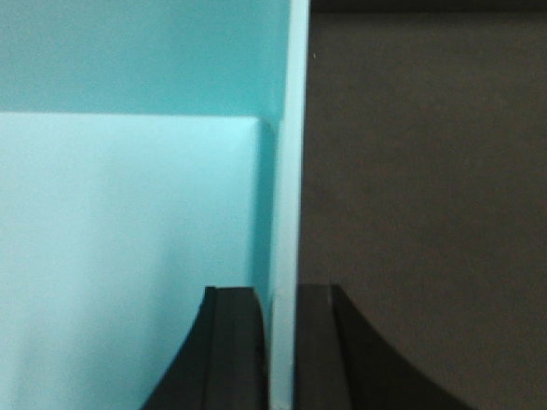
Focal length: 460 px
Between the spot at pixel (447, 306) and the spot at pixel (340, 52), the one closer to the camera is the spot at pixel (447, 306).
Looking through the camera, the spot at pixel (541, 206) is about 0.561 m away.
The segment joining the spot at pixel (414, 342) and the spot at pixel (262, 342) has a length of 0.419 m.
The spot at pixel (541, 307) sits 0.492 m from the camera.
